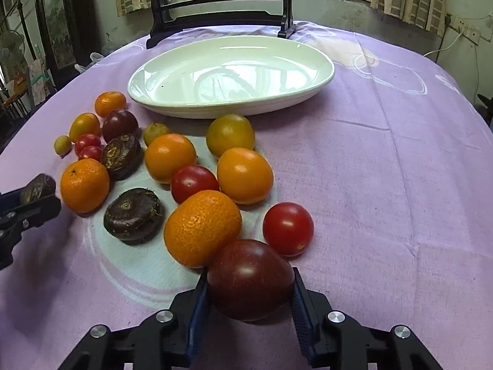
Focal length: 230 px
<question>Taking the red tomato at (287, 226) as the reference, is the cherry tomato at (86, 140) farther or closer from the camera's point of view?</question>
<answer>farther</answer>
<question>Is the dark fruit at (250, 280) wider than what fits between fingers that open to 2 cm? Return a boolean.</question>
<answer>true</answer>
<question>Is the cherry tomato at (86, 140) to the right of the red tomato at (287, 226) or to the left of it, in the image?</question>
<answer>left</answer>
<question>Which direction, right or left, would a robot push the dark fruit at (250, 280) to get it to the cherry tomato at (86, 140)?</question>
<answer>left</answer>
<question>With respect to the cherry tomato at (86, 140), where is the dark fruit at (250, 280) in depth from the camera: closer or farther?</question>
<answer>closer</answer>
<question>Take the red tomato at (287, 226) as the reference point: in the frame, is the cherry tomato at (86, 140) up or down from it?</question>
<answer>up</answer>
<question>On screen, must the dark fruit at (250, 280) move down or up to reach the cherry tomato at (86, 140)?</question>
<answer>up</answer>
